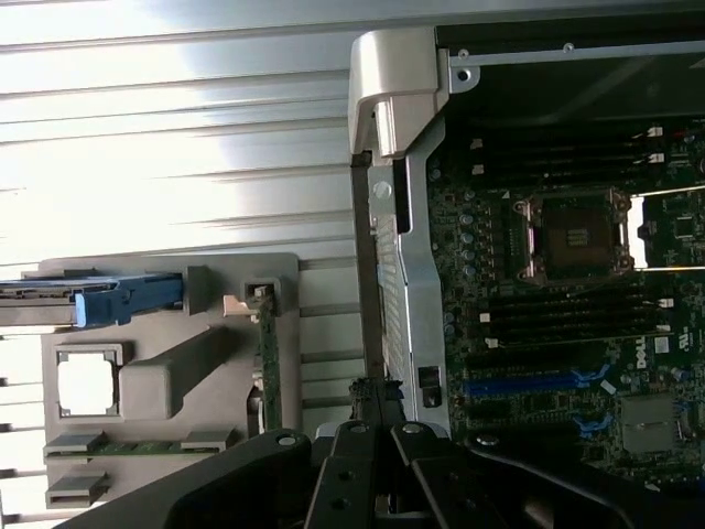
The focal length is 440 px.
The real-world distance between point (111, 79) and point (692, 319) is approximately 529mm.
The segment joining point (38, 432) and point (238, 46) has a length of 375mm.
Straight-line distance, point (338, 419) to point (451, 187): 217mm.
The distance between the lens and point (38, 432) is 373mm.
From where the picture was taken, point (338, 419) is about 374mm away.
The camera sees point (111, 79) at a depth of 365mm.
